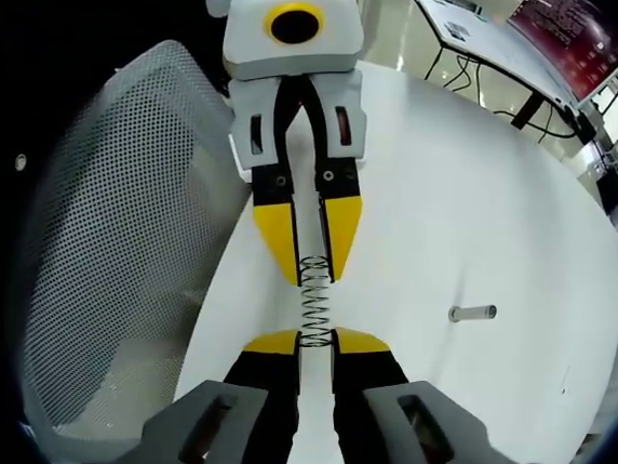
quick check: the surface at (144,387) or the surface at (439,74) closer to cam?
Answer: The surface at (144,387)
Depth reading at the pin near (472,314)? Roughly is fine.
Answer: 0.15 m
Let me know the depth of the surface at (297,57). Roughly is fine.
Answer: 0.10 m
